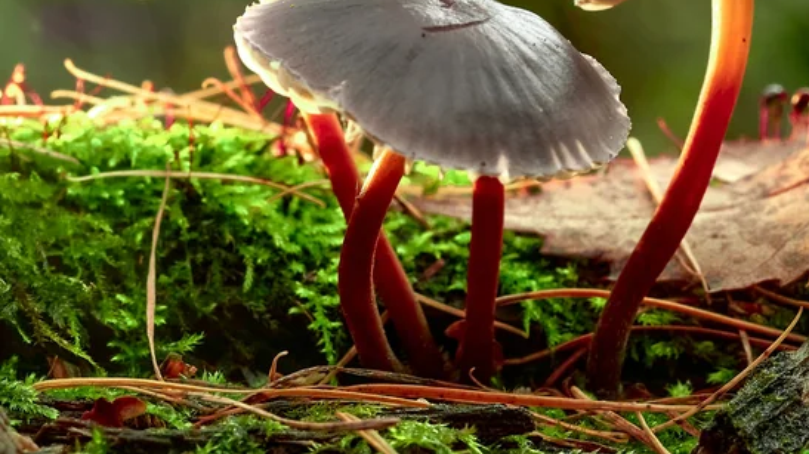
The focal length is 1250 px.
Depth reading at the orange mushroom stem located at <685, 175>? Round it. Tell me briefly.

Depth: 10 centimeters.

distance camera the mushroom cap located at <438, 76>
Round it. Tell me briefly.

It's about 8 centimeters away.

